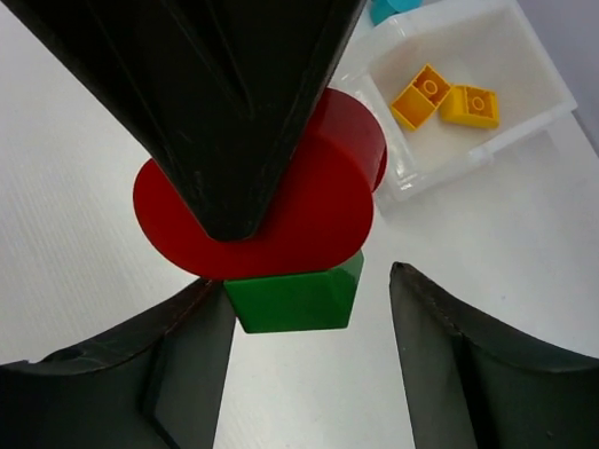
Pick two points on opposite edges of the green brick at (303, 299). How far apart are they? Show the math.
Actual size: about 3.4 cm
Opposite edges: (237, 315), (356, 288)
Apparent size = sqrt((356 - 237)^2 + (315 - 288)^2) = 122 px
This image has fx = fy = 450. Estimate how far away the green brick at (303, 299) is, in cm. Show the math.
Depth = focal length * actual size / apparent size = 450 * 3.4 / 122 = 12.5 cm
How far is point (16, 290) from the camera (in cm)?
28.3
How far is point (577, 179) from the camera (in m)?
0.482
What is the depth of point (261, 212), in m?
0.099
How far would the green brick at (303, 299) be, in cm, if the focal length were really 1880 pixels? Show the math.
Depth = focal length * actual size / apparent size = 1880 * 3.4 / 122 = 52.4 cm
